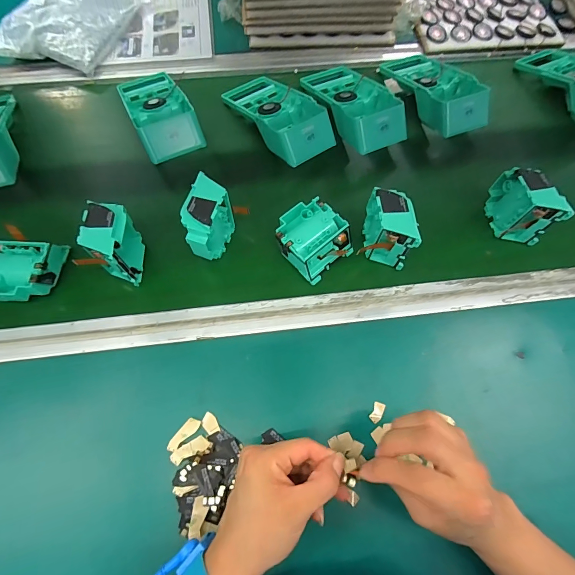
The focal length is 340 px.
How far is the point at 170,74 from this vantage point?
1.772 ft

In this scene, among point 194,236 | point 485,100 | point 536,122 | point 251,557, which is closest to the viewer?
point 251,557

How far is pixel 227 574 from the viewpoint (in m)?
0.235

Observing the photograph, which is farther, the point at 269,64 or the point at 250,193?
the point at 269,64

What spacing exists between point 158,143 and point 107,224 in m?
0.154

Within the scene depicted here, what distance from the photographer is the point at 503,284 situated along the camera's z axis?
0.413 m

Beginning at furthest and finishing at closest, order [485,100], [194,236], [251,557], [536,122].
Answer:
[536,122] > [485,100] > [194,236] > [251,557]

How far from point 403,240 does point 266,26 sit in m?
0.452

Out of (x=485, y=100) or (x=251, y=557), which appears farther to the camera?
(x=485, y=100)

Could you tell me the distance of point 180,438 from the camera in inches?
13.38

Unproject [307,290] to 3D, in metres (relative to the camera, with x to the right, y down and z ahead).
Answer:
(0.024, 0.003, 0.414)

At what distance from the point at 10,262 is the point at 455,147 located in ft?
1.975

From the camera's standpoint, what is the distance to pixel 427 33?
1.926ft

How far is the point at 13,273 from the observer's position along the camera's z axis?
1.249ft

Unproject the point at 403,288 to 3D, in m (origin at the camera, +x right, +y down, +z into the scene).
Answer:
(0.138, 0.001, 0.410)

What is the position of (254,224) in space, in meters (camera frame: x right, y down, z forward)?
(-0.044, -0.082, 0.453)

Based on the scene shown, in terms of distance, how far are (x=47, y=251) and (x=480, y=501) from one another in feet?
1.538

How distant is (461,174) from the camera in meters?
0.489

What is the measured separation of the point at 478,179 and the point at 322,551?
1.606 feet

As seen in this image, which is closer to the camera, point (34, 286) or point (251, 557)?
point (251, 557)

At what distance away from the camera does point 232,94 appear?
52.8 centimetres

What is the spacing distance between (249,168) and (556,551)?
515mm

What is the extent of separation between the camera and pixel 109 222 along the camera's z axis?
361mm
